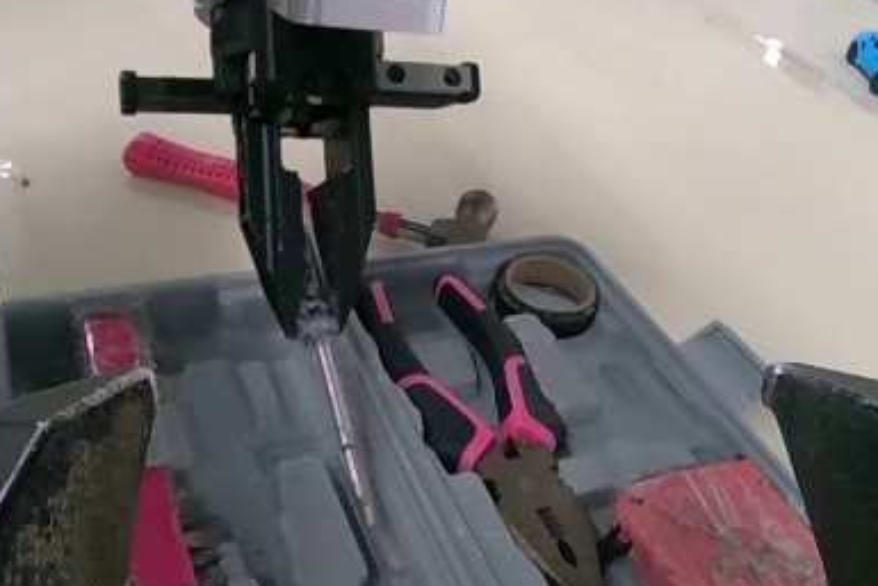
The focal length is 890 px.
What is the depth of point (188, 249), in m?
0.380
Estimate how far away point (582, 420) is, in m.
0.309
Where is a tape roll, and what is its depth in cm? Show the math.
Position in the image: (530, 272)
Endpoints: (498, 272), (595, 310)
Size in pixels = √((595 - 498)² + (310 - 272)²) = 104 px
Actual size ≈ 4.1 cm
Depth = focal length × actual size / size in pixels = 890 × 4.1 / 104 = 35.1 cm
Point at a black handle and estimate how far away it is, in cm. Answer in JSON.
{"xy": [530, 420], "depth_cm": 29.3}
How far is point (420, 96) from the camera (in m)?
0.284
